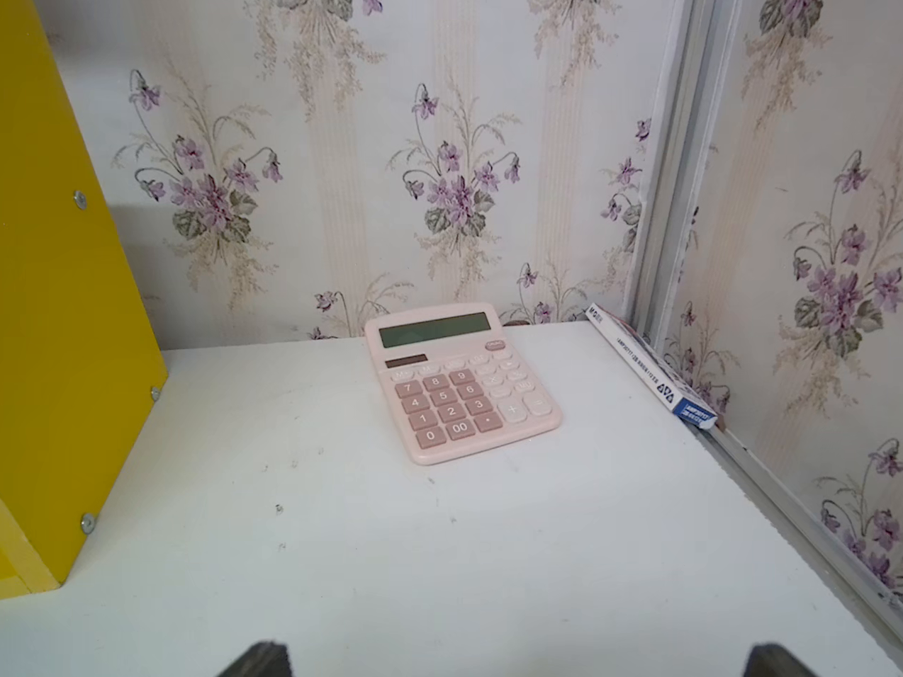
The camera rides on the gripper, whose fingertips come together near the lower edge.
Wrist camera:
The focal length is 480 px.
left or right of the jaws: the pink calculator Answer: left
What's the along-axis gap between the gripper tips and the pink calculator (m)? Answer: 0.259 metres
